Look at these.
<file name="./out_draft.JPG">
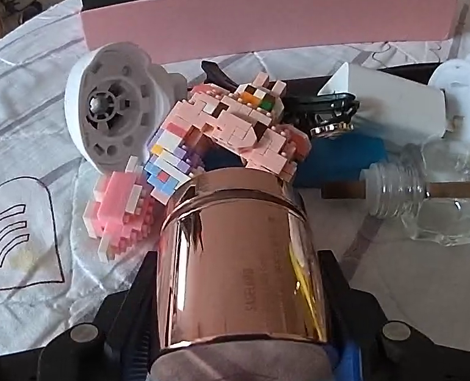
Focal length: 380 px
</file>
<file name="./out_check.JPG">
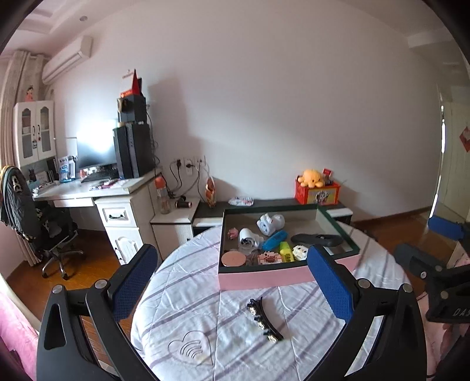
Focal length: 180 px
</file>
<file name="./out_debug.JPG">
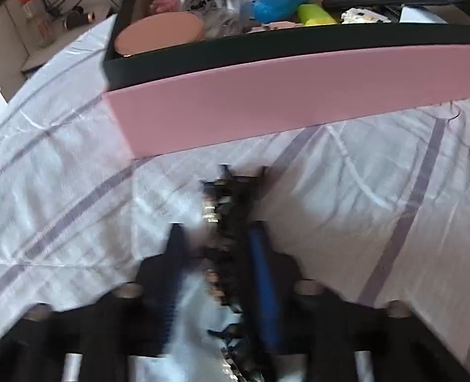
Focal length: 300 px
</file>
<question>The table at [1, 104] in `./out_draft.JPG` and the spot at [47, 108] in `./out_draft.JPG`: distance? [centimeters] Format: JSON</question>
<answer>{"answer_cm": 3.9}</answer>
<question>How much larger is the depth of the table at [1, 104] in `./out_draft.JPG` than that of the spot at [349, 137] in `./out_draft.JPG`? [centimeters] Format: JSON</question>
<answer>{"answer_cm": 5.6}</answer>
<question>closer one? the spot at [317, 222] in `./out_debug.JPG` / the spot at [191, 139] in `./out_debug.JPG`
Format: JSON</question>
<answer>{"answer": "spot at [317, 222] in `./out_debug.JPG`"}</answer>
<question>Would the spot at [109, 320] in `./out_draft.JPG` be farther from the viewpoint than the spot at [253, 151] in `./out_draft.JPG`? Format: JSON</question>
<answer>{"answer": false}</answer>
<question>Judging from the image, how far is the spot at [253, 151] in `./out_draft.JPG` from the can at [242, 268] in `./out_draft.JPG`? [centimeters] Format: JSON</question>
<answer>{"answer_cm": 5.2}</answer>
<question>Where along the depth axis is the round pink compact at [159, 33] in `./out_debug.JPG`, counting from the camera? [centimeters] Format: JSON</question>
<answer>{"answer_cm": 12.6}</answer>
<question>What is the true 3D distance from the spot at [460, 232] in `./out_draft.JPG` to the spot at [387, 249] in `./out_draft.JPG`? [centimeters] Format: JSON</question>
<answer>{"answer_cm": 3.2}</answer>
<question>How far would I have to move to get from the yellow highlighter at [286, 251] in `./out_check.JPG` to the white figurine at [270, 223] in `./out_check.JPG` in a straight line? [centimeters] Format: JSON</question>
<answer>{"answer_cm": 9.4}</answer>
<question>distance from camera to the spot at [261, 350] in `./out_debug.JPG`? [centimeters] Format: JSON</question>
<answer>{"answer_cm": 9.1}</answer>
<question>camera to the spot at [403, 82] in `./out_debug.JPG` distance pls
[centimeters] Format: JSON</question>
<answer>{"answer_cm": 14.6}</answer>
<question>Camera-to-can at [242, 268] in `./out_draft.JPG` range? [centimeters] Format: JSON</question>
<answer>{"answer_cm": 8.4}</answer>
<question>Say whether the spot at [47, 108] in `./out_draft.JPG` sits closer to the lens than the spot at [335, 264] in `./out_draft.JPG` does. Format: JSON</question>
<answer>{"answer": false}</answer>
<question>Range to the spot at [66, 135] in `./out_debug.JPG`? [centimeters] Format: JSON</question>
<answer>{"answer_cm": 16.5}</answer>
